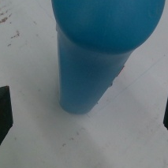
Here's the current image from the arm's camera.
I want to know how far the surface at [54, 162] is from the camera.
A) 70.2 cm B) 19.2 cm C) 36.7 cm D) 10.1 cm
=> B)
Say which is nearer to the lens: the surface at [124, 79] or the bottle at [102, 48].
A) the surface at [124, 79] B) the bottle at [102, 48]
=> B)
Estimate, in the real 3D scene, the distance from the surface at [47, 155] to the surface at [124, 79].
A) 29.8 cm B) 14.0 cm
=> B)
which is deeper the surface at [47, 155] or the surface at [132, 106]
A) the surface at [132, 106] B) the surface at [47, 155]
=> A)
